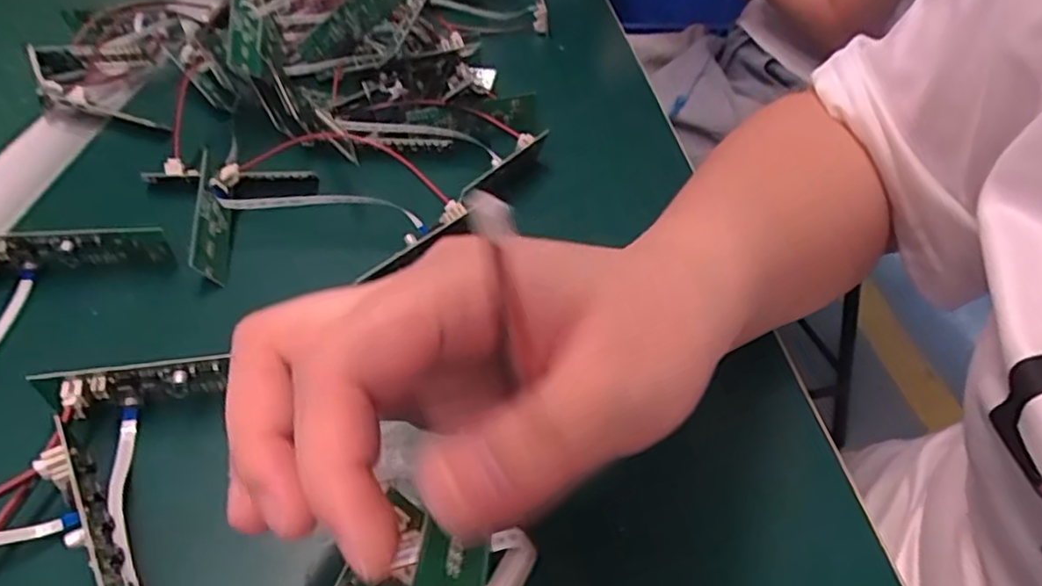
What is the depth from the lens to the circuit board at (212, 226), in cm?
31.6
